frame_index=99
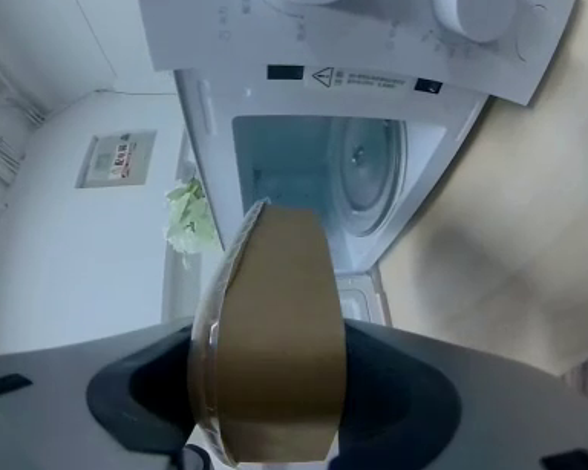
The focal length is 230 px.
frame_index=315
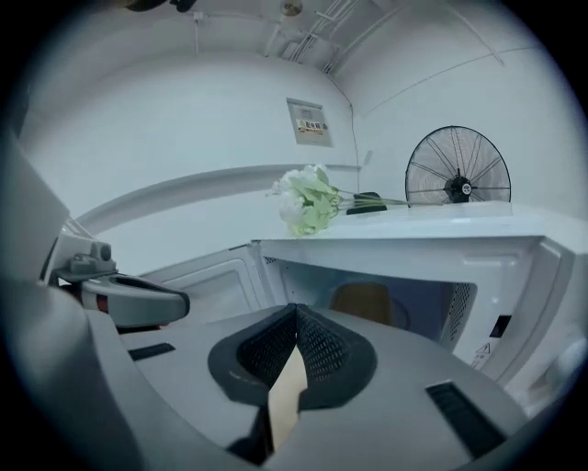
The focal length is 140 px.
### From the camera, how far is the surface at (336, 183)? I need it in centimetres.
135.0 centimeters.

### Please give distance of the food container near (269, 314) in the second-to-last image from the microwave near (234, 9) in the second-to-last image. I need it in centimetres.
11.9 centimeters.

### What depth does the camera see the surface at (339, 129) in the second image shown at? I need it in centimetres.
128.5 centimeters.

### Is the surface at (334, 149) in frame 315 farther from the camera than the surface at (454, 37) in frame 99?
Yep.

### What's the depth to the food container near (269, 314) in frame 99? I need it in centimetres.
8.1 centimeters.

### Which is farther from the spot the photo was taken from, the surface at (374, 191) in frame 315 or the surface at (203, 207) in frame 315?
The surface at (374, 191) in frame 315.

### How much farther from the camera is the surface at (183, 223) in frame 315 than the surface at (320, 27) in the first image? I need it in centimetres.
78.5 centimeters.

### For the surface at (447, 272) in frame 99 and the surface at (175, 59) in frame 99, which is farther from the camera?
The surface at (447, 272) in frame 99.

